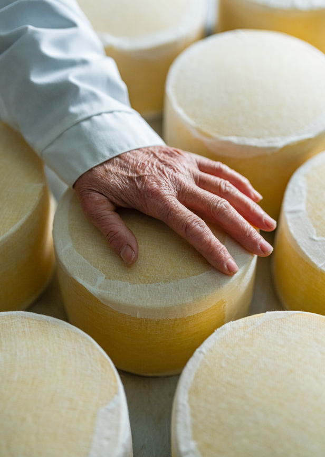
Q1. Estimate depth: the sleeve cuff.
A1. 0.571 m.

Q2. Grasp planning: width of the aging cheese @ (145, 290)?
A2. Somewhere near 0.164 m.

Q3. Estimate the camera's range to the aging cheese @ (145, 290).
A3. 0.521 m.

